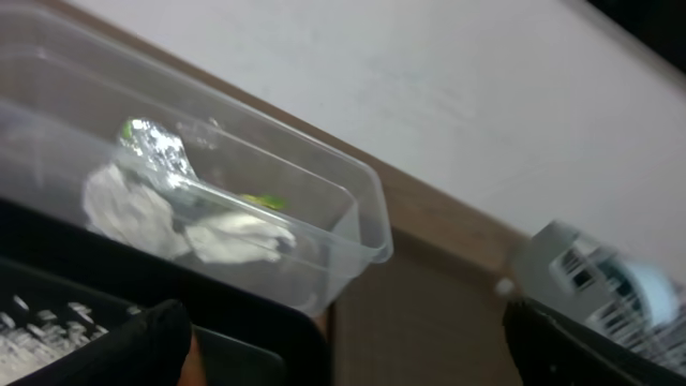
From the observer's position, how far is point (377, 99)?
585 millimetres

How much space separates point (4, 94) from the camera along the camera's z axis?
26.5cm

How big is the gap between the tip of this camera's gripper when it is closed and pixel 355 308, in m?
0.246

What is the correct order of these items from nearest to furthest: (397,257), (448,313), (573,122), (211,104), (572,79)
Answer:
(211,104), (448,313), (397,257), (572,79), (573,122)

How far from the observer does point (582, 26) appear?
1.742 feet

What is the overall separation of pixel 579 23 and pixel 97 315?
69.0cm

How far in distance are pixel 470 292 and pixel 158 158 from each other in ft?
1.290

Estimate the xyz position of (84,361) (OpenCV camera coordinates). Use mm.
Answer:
(-47, 31, 63)

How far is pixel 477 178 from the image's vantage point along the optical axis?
666 mm

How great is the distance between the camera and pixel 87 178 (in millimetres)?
210

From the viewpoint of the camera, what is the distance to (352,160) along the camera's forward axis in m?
0.342

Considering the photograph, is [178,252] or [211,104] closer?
[178,252]

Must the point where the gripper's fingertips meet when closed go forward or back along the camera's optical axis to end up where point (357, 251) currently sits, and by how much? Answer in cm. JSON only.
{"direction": "forward", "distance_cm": 14.4}

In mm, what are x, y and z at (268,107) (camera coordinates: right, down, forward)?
(-128, -142, 575)

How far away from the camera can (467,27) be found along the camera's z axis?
52.9 centimetres

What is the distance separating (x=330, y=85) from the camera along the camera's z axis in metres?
0.572

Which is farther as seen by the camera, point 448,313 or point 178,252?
point 448,313

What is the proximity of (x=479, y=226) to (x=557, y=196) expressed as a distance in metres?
0.193

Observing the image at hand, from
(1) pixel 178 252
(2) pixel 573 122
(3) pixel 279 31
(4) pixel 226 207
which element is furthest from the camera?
(2) pixel 573 122

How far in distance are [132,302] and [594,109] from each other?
716 millimetres

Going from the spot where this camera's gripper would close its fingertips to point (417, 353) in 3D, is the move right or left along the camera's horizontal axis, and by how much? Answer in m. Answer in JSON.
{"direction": "right", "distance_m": 0.068}

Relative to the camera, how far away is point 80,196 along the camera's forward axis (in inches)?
8.56

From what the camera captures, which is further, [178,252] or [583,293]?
[583,293]

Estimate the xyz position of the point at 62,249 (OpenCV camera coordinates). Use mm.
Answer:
(-173, 34, 211)

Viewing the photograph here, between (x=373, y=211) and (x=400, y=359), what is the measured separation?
135 mm

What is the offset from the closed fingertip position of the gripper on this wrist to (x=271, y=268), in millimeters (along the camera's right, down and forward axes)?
(-53, 21, 159)

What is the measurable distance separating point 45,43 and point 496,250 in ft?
2.078
